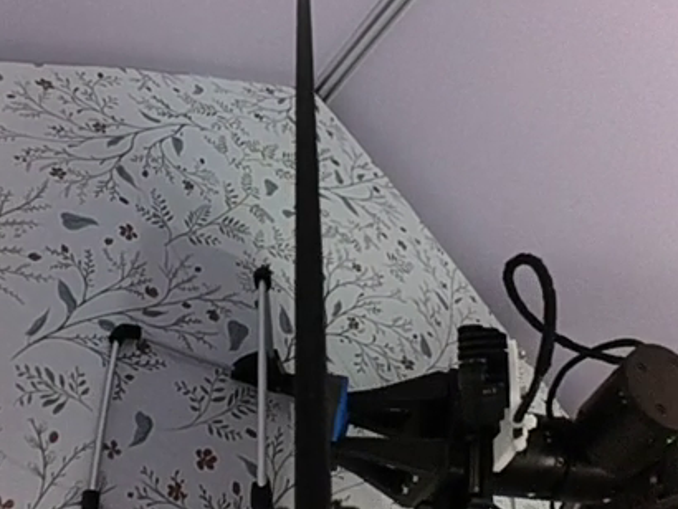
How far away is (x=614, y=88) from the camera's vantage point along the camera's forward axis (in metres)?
0.709

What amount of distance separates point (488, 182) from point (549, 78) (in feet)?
0.602

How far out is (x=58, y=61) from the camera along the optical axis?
1.787ft

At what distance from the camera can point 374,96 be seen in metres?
0.915

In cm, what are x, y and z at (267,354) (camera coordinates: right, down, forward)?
(-5.9, 8.3, 46.1)

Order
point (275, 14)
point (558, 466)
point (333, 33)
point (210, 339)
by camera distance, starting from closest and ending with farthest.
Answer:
point (558, 466) < point (210, 339) < point (275, 14) < point (333, 33)

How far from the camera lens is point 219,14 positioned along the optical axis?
65.0 cm

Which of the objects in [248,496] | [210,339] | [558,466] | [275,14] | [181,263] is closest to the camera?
[558,466]

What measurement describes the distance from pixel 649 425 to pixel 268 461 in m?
0.262

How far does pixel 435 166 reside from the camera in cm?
87.6

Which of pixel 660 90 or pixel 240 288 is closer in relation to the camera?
pixel 240 288

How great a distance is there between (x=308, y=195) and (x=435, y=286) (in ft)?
2.012

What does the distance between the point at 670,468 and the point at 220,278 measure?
38.6 centimetres

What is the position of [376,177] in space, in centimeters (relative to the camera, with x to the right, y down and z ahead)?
(5.6, -11.4, 83.3)

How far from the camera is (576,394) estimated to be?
80.3cm

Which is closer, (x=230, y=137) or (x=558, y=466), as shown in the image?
(x=558, y=466)

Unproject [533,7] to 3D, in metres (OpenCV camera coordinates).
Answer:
(0.292, -0.364, 0.750)

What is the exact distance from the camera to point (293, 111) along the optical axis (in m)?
0.804

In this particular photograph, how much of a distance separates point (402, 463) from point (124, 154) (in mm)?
381

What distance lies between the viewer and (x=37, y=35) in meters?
0.493

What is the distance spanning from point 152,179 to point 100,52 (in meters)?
0.197

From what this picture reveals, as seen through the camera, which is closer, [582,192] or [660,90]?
[660,90]

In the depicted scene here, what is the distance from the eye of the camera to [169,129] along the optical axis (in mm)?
579
